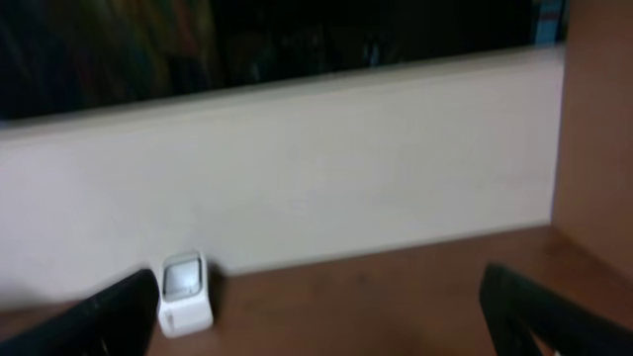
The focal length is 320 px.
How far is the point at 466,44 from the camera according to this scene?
2.012 feet

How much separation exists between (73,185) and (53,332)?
0.680 meters

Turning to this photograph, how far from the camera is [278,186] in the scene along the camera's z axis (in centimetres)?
64.3

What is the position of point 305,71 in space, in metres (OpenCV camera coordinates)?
(-0.016, -0.199, 0.606)

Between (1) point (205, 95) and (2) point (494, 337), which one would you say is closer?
(2) point (494, 337)

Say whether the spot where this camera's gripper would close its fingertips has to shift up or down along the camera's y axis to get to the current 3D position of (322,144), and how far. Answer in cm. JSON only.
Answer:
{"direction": "up", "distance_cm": 9.6}

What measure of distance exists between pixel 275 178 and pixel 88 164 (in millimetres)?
351

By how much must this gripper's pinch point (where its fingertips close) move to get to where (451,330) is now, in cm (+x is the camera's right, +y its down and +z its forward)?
(21.7, 20.8, 40.6)

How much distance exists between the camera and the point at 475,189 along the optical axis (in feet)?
2.231

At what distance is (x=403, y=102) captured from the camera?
599 mm

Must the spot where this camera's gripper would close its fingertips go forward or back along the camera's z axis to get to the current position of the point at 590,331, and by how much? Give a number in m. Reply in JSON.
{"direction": "back", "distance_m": 0.035}

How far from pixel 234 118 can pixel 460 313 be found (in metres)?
0.515

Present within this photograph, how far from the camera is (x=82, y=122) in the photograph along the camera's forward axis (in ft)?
1.894

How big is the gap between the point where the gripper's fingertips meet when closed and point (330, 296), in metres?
0.549

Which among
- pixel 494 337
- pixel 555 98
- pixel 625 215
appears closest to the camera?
pixel 494 337

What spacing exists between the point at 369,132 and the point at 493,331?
54.7 centimetres

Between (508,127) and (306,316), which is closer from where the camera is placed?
(306,316)

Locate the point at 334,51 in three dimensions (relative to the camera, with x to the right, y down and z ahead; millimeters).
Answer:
(40, -234, 600)

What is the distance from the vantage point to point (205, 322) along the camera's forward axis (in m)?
0.577

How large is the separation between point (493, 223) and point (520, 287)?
2.412 feet

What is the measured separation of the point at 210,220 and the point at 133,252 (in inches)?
7.30

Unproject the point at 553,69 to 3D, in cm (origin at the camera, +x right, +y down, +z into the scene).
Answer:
(45.2, -20.2, 59.9)

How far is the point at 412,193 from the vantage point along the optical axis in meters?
0.672

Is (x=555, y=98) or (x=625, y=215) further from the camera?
(x=555, y=98)

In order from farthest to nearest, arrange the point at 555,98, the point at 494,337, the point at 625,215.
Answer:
the point at 555,98
the point at 625,215
the point at 494,337

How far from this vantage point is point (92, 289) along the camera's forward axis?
0.704m

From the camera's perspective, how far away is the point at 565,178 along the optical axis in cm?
65.7
